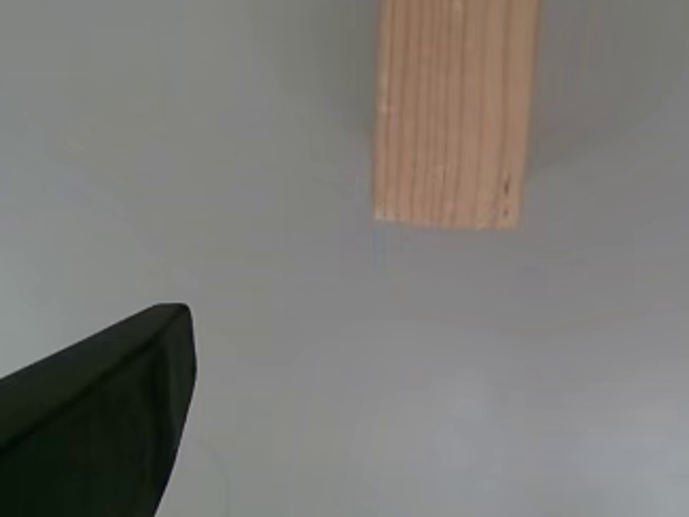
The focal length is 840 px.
Q1. Let me know the depth of the spot at <344, 68>.
a: 25.0 cm
b: 119.3 cm
c: 54.6 cm
A1. a

Q2. What is the distance between the camera and the spot at <232, 465>?
a: 58.9 cm
b: 28.9 cm
c: 120.0 cm
A2. b

Q3. Report the depth value at the spot at <539, 157>.
a: 24.6 cm
b: 94.9 cm
c: 48.3 cm
d: 12.5 cm
A3. a

Q4. Is it the spot at <435, 217> or the spot at <586, 3> that's closer to the camera?
a: the spot at <435, 217>
b: the spot at <586, 3>
A4. a

Q5. The spot at <492, 276>: more than 19 cm from the lens or not?
a: No
b: Yes
A5. b

Q6. How far into the scene is the spot at <467, 435>, counting from the camera?
a: 58.5 cm
b: 27.1 cm
c: 126.3 cm
A6. b

